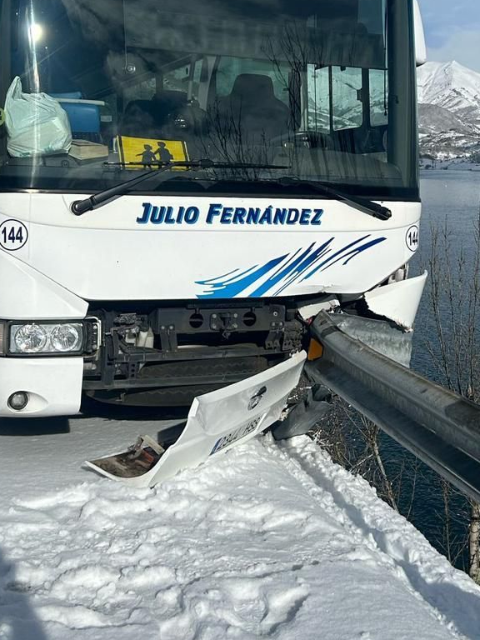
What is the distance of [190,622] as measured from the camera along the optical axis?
3193 millimetres

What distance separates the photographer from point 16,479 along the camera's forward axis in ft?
14.7

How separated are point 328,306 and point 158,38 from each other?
181 cm

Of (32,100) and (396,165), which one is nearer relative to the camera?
(32,100)

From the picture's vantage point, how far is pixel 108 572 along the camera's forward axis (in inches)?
139

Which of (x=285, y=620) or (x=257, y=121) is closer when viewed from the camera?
(x=285, y=620)

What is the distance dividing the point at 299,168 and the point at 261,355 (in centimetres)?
110

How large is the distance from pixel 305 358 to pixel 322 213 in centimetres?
89

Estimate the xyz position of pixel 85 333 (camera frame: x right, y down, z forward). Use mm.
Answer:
(-775, 57, 4152)

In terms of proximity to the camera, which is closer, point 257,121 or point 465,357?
point 257,121

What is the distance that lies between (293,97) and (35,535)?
8.47 feet

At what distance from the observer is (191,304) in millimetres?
4419

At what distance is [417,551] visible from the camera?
3.91m

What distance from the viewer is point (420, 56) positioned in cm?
480

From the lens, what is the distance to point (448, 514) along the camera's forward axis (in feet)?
43.1

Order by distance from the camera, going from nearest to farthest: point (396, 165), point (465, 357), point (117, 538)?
point (117, 538), point (396, 165), point (465, 357)

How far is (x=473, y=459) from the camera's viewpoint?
343cm

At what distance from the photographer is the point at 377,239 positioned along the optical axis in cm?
459

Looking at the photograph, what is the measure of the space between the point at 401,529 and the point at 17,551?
5.90 feet

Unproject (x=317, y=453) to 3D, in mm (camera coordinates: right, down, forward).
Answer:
(481, 809, 5214)

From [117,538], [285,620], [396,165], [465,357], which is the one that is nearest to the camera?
[285,620]

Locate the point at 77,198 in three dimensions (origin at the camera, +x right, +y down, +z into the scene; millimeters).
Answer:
(-792, -593, 3917)

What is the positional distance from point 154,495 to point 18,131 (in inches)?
76.1
